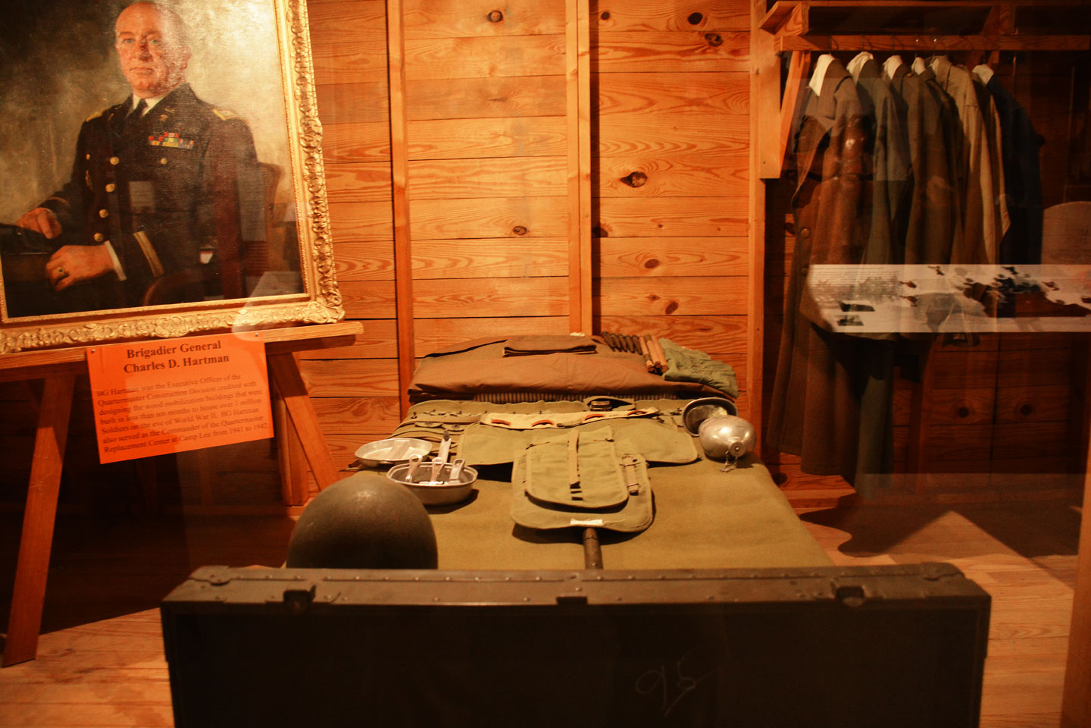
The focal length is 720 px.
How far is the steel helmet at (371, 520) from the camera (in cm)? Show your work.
Edge pixels: (289, 541), (436, 541)
True size ~ 23.8 cm
Size in pixels = 436 - 289 = 147 px
Depth = focal length * true size / size in pixels = 720 * 23.8 / 147 = 116.6 cm
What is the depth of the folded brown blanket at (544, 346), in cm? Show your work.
Edge pixels: (504, 346), (595, 342)
True size ~ 32.0 cm
Size in pixels = sqrt((595 - 504)**2 + (346 - 342)**2) = 91 px
Depth = focal length * true size / size in pixels = 720 * 32.0 / 91 = 253.2 cm
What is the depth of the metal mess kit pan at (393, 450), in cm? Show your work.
Edge pixels: (355, 456), (431, 444)
True size ~ 19.9 cm
Size in pixels = sqrt((431 - 355)**2 + (456 - 444)**2) = 77 px
Depth = focal length * true size / size in pixels = 720 * 19.9 / 77 = 186.1 cm
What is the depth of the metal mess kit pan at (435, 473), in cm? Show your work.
Edge pixels: (387, 477), (451, 441)
True size ~ 17.2 cm
Size in pixels = sqrt((451 - 387)**2 + (477 - 441)**2) = 73 px
Depth = focal length * true size / size in pixels = 720 * 17.2 / 73 = 169.6 cm
